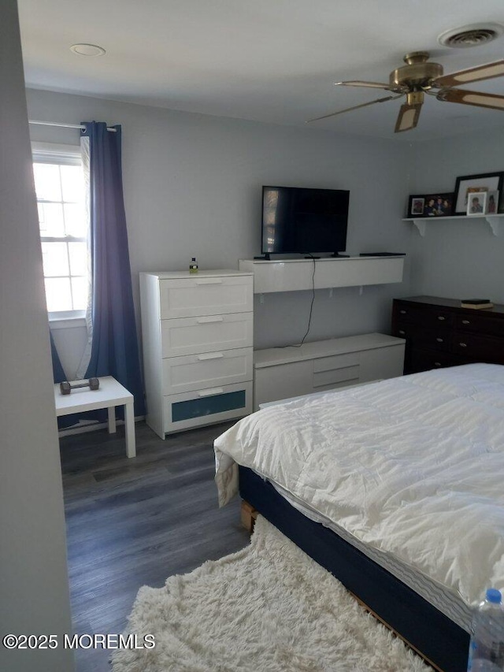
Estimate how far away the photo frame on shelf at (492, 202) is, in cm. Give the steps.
Opposite edges: (492, 190), (491, 214)
True size ≈ 21.4 cm
Size in pixels = √((492 - 491)² + (214 - 190)²) = 24 px
Focal length ≈ 450 px
Depth = focal length × true size / size in pixels = 450 × 21.4 / 24 = 401.2 cm
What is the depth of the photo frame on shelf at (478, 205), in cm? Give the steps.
Opposite edges: (476, 192), (476, 216)
True size ≈ 22.3 cm
Size in pixels = 216 - 192 = 24 px
Depth = focal length × true size / size in pixels = 450 × 22.3 / 24 = 418.1 cm
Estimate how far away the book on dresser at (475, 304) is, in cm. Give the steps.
Opposite edges: (460, 304), (493, 304)
True size ≈ 28.4 cm
Size in pixels = 493 - 460 = 33 px
Depth = focal length × true size / size in pixels = 450 × 28.4 / 33 = 387.3 cm
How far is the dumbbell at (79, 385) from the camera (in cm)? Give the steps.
Opposite edges: (59, 388), (99, 383)
True size ≈ 27.7 cm
Size in pixels = √((99 - 59)² + (388 - 383)²) = 40 px
Depth = focal length × true size / size in pixels = 450 × 27.7 / 40 = 311.6 cm
